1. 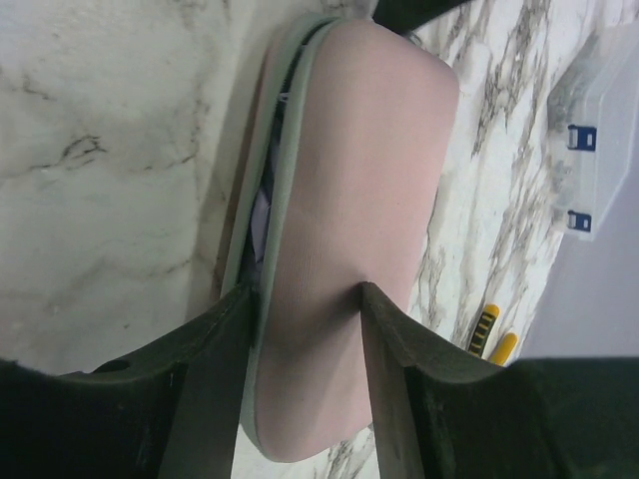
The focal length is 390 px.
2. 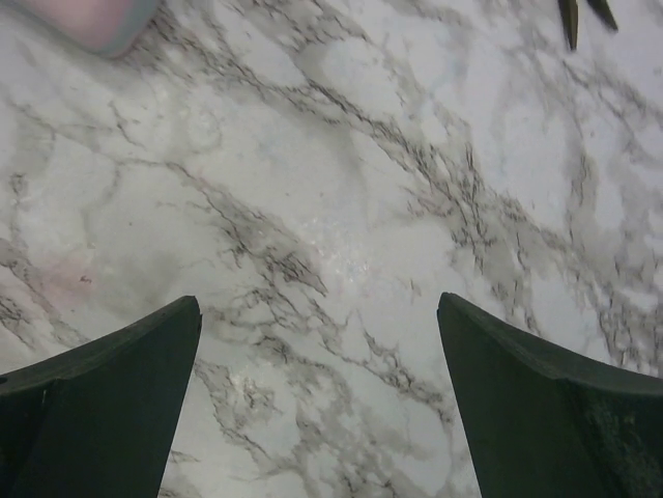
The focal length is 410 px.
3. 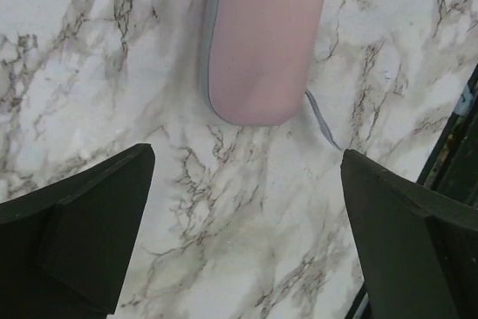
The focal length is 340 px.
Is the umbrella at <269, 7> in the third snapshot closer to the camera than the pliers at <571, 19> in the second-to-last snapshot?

Yes.

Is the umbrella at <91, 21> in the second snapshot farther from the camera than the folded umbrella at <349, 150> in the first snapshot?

Yes.

